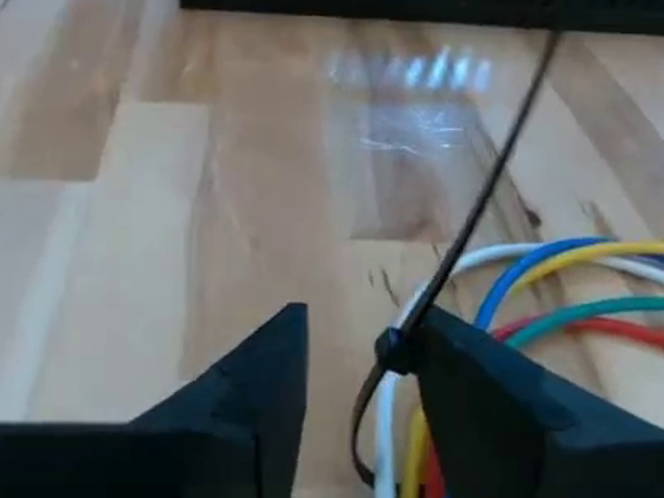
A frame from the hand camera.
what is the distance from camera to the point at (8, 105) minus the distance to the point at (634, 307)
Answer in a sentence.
Behind the point at (634, 307), at a greater camera distance, sits the point at (8, 105), by 3.1 cm.
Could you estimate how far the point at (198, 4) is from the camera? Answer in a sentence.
The depth of the point at (198, 4) is 28.8 cm.
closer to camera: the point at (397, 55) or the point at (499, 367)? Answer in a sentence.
Looking at the point at (397, 55) and the point at (499, 367), the camera sits closer to the point at (499, 367).
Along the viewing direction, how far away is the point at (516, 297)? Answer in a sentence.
The distance between the lens and the point at (516, 297) is 18.2 cm.
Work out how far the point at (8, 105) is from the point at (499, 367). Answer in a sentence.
Going straight from the point at (8, 105) to the point at (499, 367) covers 22.4 cm.
